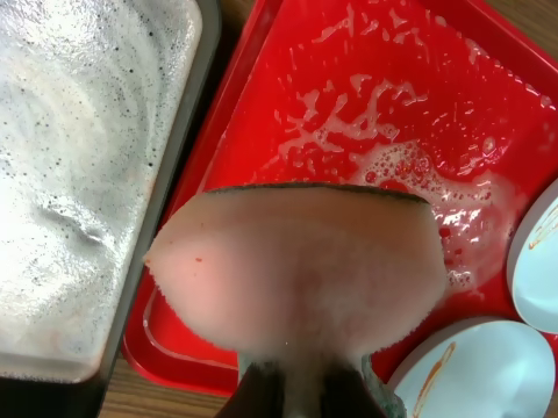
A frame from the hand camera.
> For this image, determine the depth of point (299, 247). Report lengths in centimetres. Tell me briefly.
Seen from the camera, point (299, 247) lies at a depth of 7.3 cm.
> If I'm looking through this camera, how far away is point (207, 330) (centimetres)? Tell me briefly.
Point (207, 330) sits 8.0 cm from the camera.
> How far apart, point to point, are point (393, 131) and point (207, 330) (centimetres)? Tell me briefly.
The vector from point (393, 131) to point (207, 330) has a length of 18.9 cm.
